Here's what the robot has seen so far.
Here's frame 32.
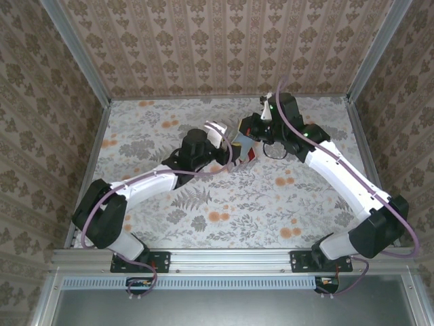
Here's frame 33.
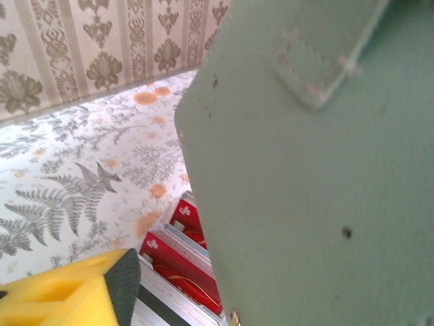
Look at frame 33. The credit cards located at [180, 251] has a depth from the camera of 22.6 centimeters.
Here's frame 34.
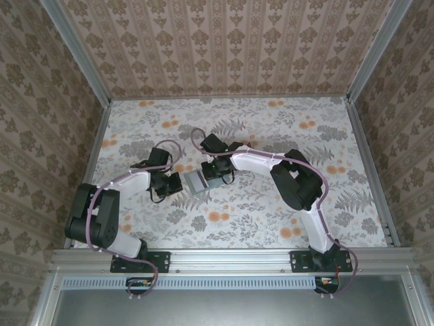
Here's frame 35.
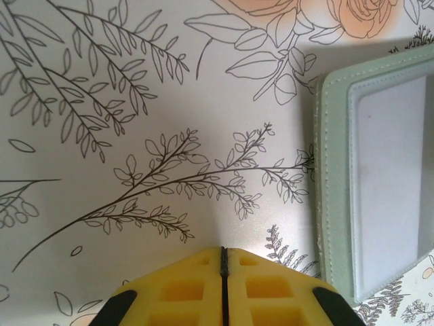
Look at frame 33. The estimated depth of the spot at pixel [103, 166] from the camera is 36.0 centimeters.
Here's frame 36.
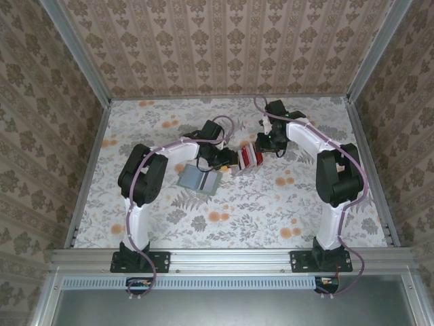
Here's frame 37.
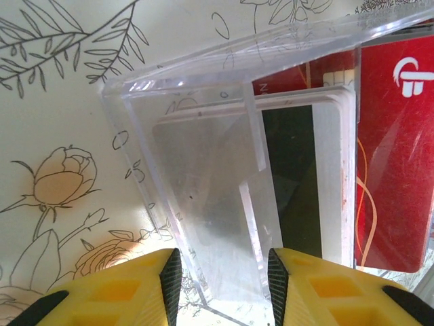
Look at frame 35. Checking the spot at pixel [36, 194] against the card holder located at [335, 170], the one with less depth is the spot at pixel [36, 194].
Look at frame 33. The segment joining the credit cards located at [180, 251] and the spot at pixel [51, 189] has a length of 20.2 centimeters.
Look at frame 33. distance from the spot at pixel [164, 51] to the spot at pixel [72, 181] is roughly 34.0 centimeters
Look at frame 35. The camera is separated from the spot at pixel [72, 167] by 7.2 centimeters.
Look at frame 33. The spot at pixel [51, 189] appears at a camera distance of 32.1 centimeters.
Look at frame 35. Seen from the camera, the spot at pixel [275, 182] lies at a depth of 9.7 centimeters.
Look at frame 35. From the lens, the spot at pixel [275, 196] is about 9.9 centimeters away.
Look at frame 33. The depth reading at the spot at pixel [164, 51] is 54.7 centimeters.
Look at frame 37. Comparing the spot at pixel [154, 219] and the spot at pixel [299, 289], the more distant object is the spot at pixel [154, 219].
